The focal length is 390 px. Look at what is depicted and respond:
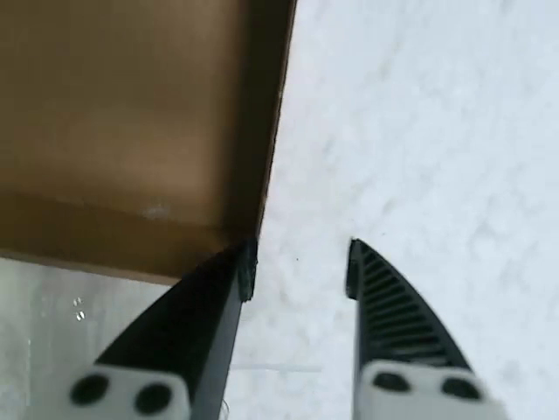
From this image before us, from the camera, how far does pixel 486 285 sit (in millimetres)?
202

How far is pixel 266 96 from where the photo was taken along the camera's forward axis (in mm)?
177

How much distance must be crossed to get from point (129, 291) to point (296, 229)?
0.095 meters

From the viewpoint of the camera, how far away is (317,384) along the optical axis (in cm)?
22.4

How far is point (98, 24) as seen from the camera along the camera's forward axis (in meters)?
0.170

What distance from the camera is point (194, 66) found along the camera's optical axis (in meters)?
0.175

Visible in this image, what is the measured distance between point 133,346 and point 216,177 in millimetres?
114

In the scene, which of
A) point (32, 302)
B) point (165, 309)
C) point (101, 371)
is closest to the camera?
point (101, 371)

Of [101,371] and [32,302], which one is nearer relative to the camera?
[101,371]

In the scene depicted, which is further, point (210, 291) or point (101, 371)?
point (210, 291)

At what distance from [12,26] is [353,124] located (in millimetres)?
156

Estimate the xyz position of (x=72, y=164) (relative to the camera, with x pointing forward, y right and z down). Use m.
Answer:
(0.190, -0.103, -0.022)

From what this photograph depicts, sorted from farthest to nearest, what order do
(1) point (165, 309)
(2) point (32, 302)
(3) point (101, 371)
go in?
(2) point (32, 302) → (1) point (165, 309) → (3) point (101, 371)

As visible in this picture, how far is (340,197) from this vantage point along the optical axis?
0.628 feet

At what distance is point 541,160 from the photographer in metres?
0.181

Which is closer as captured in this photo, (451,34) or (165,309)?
(165,309)

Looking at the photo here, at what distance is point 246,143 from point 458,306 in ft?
0.449

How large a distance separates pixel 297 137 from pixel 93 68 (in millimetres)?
96

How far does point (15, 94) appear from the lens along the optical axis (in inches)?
7.08

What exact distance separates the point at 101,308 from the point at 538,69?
240mm

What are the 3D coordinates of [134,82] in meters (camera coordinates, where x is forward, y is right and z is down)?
(0.178, -0.069, -0.057)

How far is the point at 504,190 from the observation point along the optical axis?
0.186 meters

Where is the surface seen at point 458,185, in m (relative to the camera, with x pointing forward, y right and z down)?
(0.187, 0.081, -0.011)
